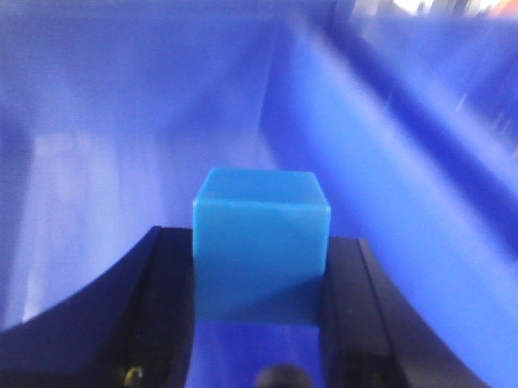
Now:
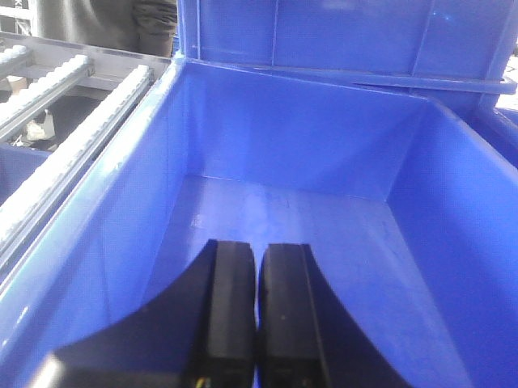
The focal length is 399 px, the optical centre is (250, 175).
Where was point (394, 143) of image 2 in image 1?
[253, 66]
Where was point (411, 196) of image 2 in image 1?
[277, 126]
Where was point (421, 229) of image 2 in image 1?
[289, 164]
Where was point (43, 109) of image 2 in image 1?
out of view
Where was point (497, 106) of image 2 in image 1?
[357, 5]
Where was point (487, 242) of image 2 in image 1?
[346, 185]
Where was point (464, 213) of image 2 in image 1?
[324, 151]
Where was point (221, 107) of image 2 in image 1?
[21, 53]
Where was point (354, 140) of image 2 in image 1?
[206, 69]
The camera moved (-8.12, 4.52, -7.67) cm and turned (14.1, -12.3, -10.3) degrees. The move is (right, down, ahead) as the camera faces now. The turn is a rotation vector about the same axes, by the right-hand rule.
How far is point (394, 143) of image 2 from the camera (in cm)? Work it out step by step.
Same point in image 1: (253, 66)
Lens distortion: small
Without the rotation = (253, 66) rotated by (-14.1, 12.3, 10.3) degrees = (349, 175)
Parallax in x = 349 − 394 = -45 px
Pixels from centre = 349 − 250 = 99 px
Depth = (focal length × move right − pixels from centre × move ahead) / parallax = (399 × (-8.12) − 99 × (-7.67)) / (-45) = (-3239.88 − (-759.33)) / (-45) = -2480.55 / (-45) = 55.1 cm
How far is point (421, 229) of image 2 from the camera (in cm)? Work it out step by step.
Same point in image 1: (289, 164)
Lens distortion: small
Without the rotation = (289, 164) rotated by (-14.1, 12.3, 10.3) degrees = (373, 281)
Parallax in y = 281 − 229 = 52 px
Pixels from centre = 281 − 175 = 106 px
Depth = (focal length × move down − pixels from centre × move ahead) / parallax = (399 × 4.52 − 106 × (-7.67)) / 52 = (1803.48 − (-813.02)) / 52 = 2616.5 / 52 = 50.3 cm
